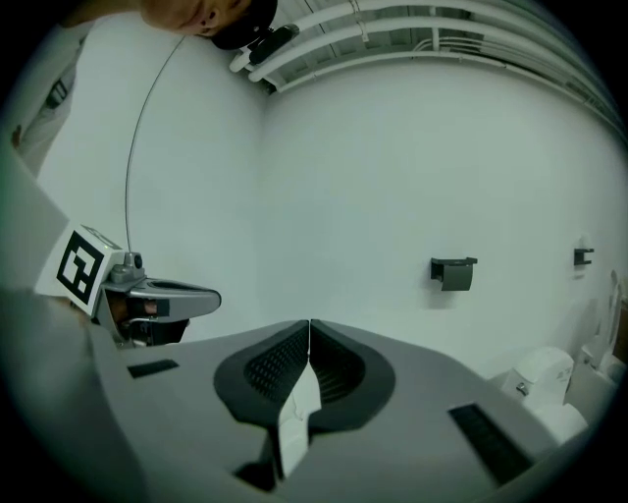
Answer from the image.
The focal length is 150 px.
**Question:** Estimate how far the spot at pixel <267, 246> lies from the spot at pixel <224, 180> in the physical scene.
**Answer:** About 50.1 cm.

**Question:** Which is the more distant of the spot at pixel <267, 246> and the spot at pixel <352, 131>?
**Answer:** Probably the spot at pixel <267, 246>.

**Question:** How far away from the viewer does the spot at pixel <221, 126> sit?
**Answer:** The depth is 69.5 cm.

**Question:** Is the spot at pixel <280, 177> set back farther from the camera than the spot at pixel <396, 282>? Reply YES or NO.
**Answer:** YES

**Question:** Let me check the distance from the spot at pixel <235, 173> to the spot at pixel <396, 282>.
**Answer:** approx 113.0 cm

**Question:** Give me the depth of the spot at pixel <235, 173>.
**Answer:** About 84.0 cm.

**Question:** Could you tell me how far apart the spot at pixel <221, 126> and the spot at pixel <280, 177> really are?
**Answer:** Approximately 53.3 cm.

